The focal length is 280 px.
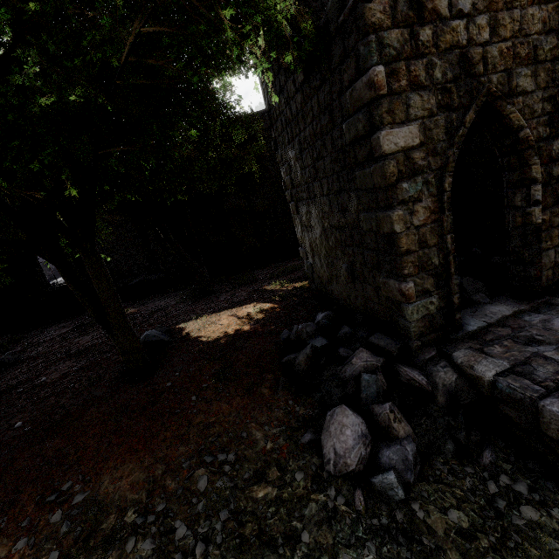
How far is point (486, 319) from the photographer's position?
559 cm

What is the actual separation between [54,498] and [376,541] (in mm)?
4719

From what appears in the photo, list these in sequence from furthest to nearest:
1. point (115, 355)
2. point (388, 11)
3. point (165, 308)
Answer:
point (165, 308) > point (115, 355) > point (388, 11)

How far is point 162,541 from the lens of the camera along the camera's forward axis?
3711mm

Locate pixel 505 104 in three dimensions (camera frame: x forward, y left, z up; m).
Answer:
(4.64, -3.75, 2.91)

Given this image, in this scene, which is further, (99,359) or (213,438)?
(99,359)

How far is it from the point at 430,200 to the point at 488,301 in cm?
302

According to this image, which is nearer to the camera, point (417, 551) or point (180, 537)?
point (417, 551)

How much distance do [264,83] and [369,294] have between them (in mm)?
7305

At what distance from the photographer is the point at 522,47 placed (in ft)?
15.0

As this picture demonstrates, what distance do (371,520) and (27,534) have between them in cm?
480

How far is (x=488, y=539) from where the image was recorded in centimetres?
335

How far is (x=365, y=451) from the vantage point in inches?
166

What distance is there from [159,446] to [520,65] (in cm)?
885

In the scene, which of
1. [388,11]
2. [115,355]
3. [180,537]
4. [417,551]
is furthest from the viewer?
[115,355]

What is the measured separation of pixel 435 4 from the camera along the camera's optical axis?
4098mm

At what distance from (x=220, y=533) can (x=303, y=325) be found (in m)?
3.89

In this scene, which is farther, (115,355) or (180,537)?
(115,355)

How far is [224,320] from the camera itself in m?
9.35

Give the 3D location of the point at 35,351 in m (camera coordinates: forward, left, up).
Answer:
(10.64, 9.29, -2.74)

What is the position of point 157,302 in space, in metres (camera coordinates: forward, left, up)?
(14.05, 6.12, -1.16)

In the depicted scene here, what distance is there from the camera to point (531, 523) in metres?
3.43

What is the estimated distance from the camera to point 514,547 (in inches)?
128
